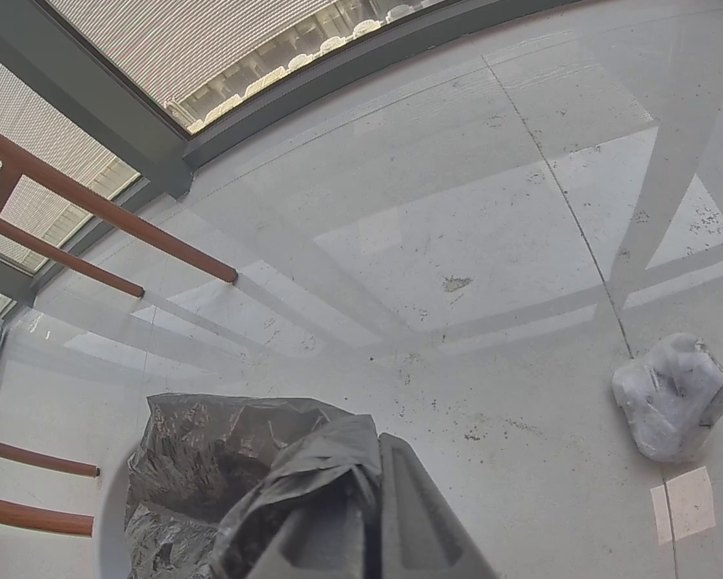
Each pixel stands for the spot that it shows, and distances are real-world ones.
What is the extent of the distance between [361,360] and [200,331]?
0.33 metres

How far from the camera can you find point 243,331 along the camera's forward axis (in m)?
0.52

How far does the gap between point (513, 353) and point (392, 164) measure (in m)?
0.34

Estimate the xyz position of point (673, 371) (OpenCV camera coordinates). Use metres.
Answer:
(0.246, 0.070, 0.201)

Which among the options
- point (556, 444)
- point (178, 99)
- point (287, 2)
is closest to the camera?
point (556, 444)

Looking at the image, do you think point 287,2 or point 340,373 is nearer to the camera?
point 340,373

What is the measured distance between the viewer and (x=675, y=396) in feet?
0.66

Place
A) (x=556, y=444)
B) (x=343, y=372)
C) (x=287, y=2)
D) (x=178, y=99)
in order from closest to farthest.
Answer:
(x=556, y=444) → (x=343, y=372) → (x=287, y=2) → (x=178, y=99)

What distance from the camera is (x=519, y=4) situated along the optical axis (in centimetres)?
47.9

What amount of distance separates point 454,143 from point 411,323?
28.2 cm

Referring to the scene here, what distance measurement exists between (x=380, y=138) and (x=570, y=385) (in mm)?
471

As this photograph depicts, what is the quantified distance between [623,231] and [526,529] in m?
0.33

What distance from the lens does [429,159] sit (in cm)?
47.9

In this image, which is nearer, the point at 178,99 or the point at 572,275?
the point at 572,275

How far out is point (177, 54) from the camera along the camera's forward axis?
62.1 centimetres

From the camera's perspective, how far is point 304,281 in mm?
500

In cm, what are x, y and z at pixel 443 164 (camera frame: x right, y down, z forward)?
(12.0, -18.2, 46.2)

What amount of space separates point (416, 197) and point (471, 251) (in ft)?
0.40

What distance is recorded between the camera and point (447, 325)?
374 mm

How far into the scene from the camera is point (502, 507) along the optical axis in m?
0.28

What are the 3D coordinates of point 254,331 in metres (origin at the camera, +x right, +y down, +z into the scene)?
(-0.167, 0.066, 0.510)

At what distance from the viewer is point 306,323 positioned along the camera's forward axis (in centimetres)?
46.8
